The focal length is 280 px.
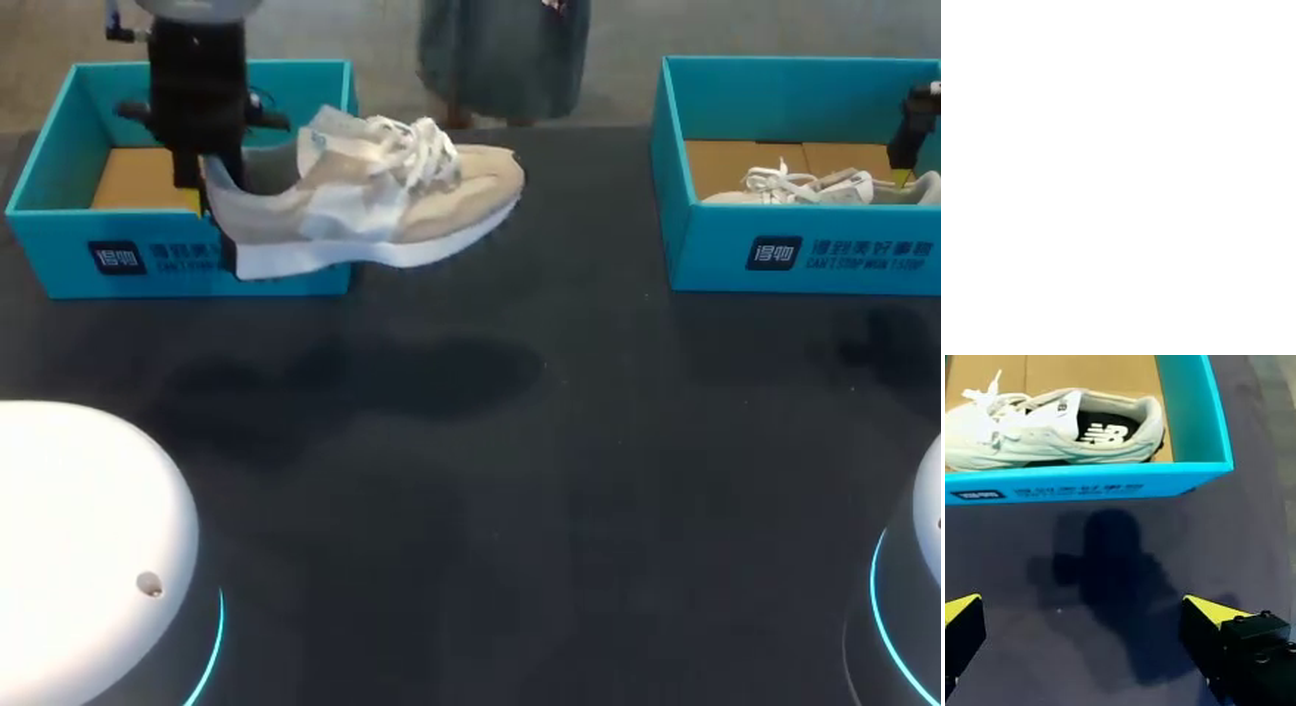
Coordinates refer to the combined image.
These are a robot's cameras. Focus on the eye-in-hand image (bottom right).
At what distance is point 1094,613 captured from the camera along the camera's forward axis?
36.0cm

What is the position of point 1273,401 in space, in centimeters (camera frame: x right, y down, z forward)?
(30.9, -23.8, 43.8)

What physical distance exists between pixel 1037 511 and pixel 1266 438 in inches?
15.94

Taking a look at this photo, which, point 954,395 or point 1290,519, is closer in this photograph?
point 954,395

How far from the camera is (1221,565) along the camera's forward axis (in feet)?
1.30

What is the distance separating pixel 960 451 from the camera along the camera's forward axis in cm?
26.8

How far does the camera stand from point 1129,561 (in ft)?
1.22

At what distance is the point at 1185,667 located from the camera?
38.3cm

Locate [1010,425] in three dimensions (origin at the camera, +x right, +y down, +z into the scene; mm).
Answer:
(-110, -106, 247)

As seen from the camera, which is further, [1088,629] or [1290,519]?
[1290,519]

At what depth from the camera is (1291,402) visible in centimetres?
45.1

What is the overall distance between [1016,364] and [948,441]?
175mm

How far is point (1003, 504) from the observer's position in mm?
341

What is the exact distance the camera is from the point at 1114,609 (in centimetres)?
36.5

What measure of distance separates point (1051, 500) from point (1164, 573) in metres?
0.18

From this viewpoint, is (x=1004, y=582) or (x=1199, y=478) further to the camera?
(x=1004, y=582)

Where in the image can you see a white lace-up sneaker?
[1041, 429]

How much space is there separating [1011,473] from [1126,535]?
0.638 ft
